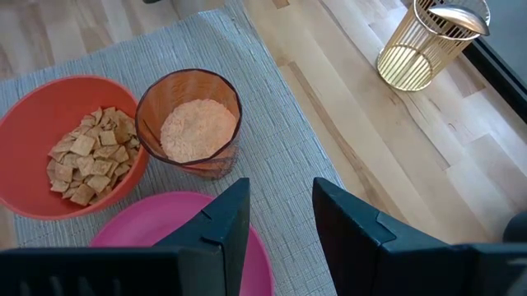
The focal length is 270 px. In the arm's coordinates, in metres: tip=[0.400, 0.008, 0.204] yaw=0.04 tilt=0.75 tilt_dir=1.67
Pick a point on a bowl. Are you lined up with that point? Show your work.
Bowl: pixel (46, 114)
Where the gripper would land if it went straight down: (281, 236)
Offset right in the image ≈ -0.253 m
Offset up in the image ≈ 0.121 m
Image right, in the arm's axes = (cos(yaw), sin(yaw)) = (cos(0.04), sin(0.04)) = (0.999, 0.040)
Image up, in the arm's axes = (-sin(yaw), cos(yaw)) = (-0.040, 0.999)
Move = offset right * image right + offset up * image up = -0.253 * (0.999, 0.040) + 0.121 * (-0.040, 0.999) = (-0.258, 0.111) m
New position = tip + move = (0.400, 0.008) + (-0.258, 0.111) = (0.142, 0.119) m
Length of the move = sqrt((-0.258)^2 + 0.111^2) = 0.281 m
Lined up (within 0.02 m)? 0.281 >= 0.02, so no
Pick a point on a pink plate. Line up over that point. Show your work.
Pink plate: pixel (156, 215)
Where the gripper would land if it went straight down: (281, 236)
Offset right in the image ≈ -0.136 m
Offset up in the image ≈ 0.020 m
Image right, in the arm's axes = (cos(yaw), sin(yaw)) = (cos(0.04), sin(0.04)) = (0.999, 0.040)
Image up, in the arm's axes = (-sin(yaw), cos(yaw)) = (-0.040, 0.999)
Move = offset right * image right + offset up * image up = -0.136 * (0.999, 0.040) + 0.020 * (-0.040, 0.999) = (-0.137, 0.015) m
New position = tip + move = (0.400, 0.008) + (-0.137, 0.015) = (0.263, 0.023) m
Length of the move = sqrt((-0.137)^2 + 0.015^2) = 0.138 m
Already lined up (within 0.02 m)? 0.138 >= 0.02, so no
